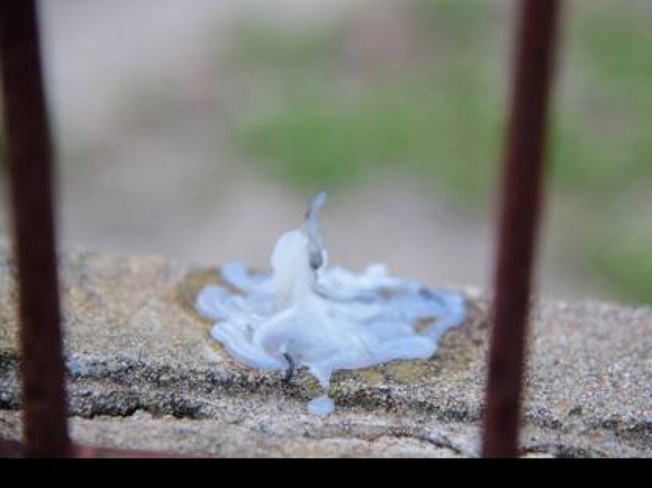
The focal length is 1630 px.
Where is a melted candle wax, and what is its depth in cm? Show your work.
Pixel: (322, 312)
Opposite edges: (197, 302), (460, 321)
Apparent size = √((460 − 197)² + (321 − 302)²) = 264 px
True size ≈ 9.5 cm
Depth = focal length × true size ÷ apparent size = 1630 × 9.5 ÷ 264 = 58.7 cm
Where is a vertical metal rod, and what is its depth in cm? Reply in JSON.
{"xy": [519, 208], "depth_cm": 43.2}
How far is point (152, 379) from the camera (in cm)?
55.7
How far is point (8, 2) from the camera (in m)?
0.433
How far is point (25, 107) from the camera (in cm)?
43.7
